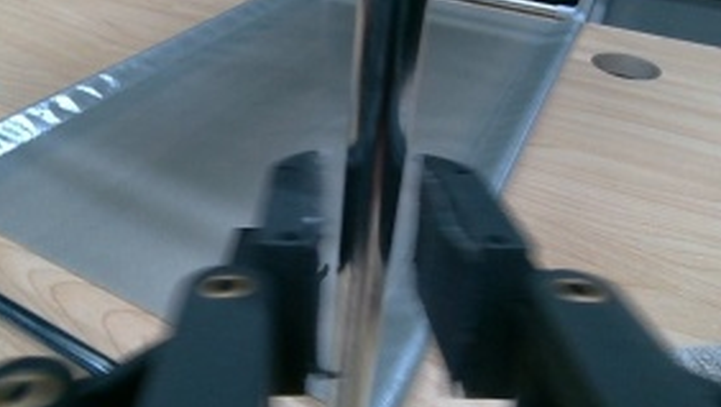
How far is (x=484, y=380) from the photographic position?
0.258 ft

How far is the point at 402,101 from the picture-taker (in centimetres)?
7.8

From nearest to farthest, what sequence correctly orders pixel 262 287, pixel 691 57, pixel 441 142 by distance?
1. pixel 262 287
2. pixel 441 142
3. pixel 691 57

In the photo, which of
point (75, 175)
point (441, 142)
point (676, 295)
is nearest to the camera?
point (676, 295)

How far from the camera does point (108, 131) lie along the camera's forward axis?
0.316 metres

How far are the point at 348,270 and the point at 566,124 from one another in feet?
0.991

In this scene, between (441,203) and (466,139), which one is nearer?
(441,203)

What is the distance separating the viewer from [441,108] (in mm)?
361

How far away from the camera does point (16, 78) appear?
0.362 metres

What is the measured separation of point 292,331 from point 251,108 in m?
0.288

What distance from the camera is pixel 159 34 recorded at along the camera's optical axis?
433 mm

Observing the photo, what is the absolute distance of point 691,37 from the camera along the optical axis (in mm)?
1505

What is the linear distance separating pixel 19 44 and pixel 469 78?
1.119 ft

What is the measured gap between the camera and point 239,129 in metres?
0.326

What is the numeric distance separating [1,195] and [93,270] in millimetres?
80

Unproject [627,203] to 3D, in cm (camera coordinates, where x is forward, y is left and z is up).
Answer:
(29.3, -13.6, 0.0)

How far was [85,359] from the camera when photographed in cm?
19.6

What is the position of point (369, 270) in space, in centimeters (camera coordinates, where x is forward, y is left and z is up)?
(9.0, -0.1, -1.1)

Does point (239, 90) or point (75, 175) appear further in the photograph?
point (239, 90)

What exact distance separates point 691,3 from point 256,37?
1465mm

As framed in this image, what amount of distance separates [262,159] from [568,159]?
17.4cm

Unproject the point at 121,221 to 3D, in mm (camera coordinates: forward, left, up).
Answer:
(256, 113, -8)

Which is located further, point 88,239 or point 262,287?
point 88,239
